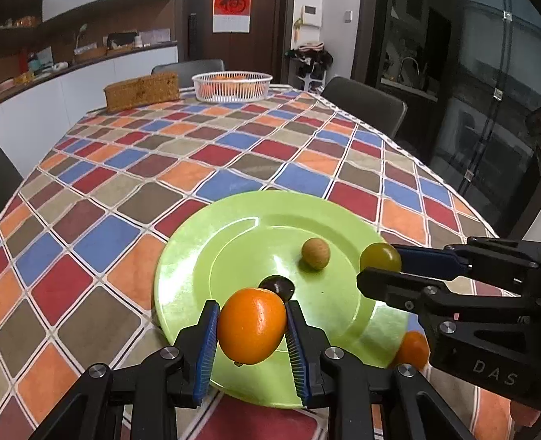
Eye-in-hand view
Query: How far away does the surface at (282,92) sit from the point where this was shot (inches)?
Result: I'd estimate 34.0in.
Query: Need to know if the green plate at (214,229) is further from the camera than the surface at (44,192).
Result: no
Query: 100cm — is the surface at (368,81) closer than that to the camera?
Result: no
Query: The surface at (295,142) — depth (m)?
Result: That's 0.454m.
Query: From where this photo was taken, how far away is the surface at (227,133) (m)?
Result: Looks like 0.471m.
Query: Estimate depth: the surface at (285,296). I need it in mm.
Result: 175mm, roughly.
